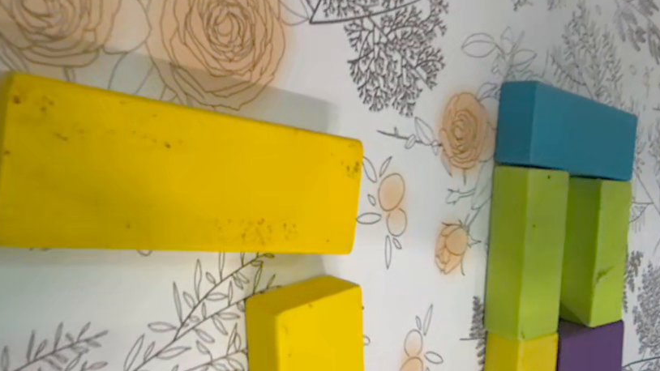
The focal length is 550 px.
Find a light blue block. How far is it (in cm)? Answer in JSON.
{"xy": [558, 130], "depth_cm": 21.0}
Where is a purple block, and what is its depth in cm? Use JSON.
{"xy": [590, 346], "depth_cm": 23.5}
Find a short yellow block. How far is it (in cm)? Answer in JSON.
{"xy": [520, 363], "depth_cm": 20.3}
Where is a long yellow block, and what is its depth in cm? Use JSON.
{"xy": [109, 170], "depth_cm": 10.8}
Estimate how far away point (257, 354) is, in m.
0.14
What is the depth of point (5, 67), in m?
0.11
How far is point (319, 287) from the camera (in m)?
0.15
